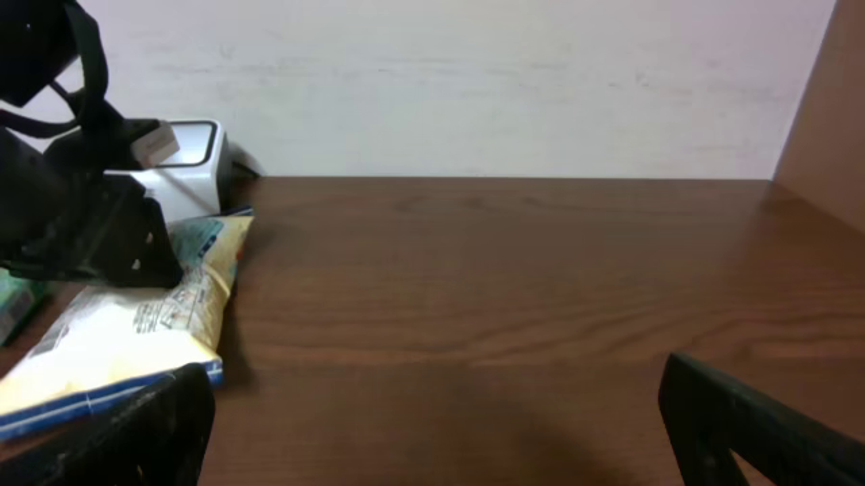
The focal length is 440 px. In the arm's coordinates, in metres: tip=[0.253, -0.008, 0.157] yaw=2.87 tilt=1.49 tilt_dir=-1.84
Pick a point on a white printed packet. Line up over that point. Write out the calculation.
White printed packet: at (127, 332)
Spot straight below the gripper: below the picture
Offset right in the picture ≈ -0.186 m
Offset up in the picture ≈ 0.139 m
Picture right, in the arm's axes = (cos(yaw), sin(yaw)) = (cos(2.87), sin(2.87)) = (-0.963, 0.268)
Picture up, in the arm's axes = (-sin(yaw), cos(yaw)) = (-0.268, -0.963)
Move = offset right * picture right + offset up * picture up = -0.186 * (-0.963, 0.268) + 0.139 * (-0.268, -0.963) = (0.142, -0.184) m
New position = tip + move = (0.253, -0.008) + (0.142, -0.184) = (0.395, -0.192) m
Length of the move = sqrt(0.142^2 + (-0.184)^2) = 0.232 m
Lined up before the move (within 0.02 m)? 0.232 >= 0.02, so no
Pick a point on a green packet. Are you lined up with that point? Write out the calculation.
Green packet: at (22, 292)
Spot straight below the gripper: below the picture
Offset right in the picture ≈ -0.319 m
Offset up in the picture ≈ 0.208 m
Picture right, in the arm's axes = (cos(yaw), sin(yaw)) = (cos(2.87), sin(2.87)) = (-0.963, 0.268)
Picture up, in the arm's axes = (-sin(yaw), cos(yaw)) = (-0.268, -0.963)
Move = offset right * picture right + offset up * picture up = -0.319 * (-0.963, 0.268) + 0.208 * (-0.268, -0.963) = (0.251, -0.286) m
New position = tip + move = (0.253, -0.008) + (0.251, -0.286) = (0.504, -0.294) m
Length of the move = sqrt(0.251^2 + (-0.286)^2) = 0.381 m
Lined up (within 0.02 m)? 0.381 >= 0.02, so no
